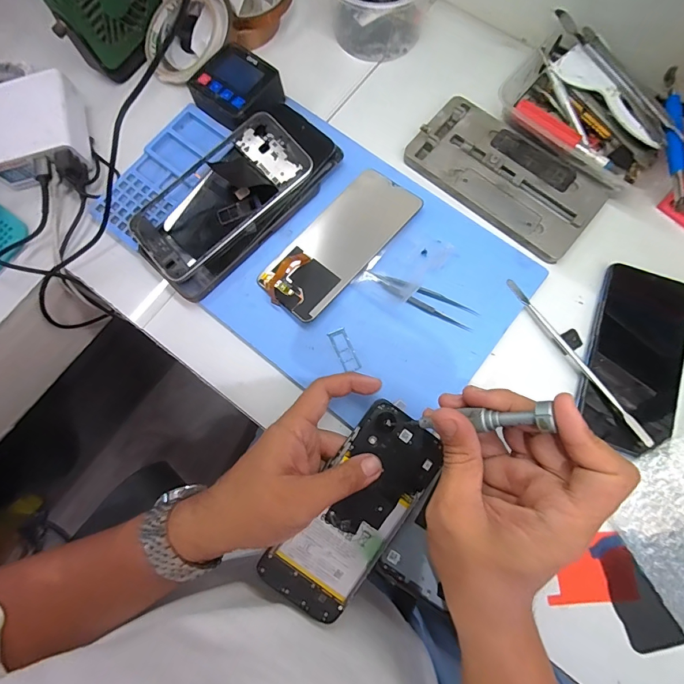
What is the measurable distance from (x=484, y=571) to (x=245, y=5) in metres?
0.559

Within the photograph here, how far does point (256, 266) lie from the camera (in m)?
0.360

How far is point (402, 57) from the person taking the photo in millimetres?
422

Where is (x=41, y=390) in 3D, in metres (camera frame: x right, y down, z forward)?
(-0.350, 0.057, 0.455)

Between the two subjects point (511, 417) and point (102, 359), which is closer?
point (511, 417)

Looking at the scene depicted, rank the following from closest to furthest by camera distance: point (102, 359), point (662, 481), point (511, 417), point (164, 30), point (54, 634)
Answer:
point (511, 417) < point (54, 634) < point (662, 481) < point (164, 30) < point (102, 359)

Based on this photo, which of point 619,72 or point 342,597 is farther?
point 619,72

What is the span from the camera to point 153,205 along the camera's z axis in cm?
36.2

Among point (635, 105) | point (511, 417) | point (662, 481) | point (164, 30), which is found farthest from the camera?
point (164, 30)

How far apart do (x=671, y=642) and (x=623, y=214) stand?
35.0 centimetres

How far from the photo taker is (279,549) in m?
0.288

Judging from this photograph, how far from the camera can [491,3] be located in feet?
1.376

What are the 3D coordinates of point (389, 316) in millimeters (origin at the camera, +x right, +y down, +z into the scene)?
(42, -23, 345)

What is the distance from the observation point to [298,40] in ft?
1.419

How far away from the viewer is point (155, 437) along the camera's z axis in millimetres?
1153

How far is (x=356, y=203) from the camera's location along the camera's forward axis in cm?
65.0

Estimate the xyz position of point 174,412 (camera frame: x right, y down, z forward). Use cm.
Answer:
(-49.5, 20.7, 115.6)

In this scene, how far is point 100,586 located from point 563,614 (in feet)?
1.109

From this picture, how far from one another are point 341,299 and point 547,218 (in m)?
0.205

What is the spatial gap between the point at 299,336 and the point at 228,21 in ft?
1.071

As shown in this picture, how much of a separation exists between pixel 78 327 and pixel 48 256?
0.302 feet

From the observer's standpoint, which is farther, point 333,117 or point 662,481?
point 333,117

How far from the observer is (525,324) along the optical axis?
0.350 m
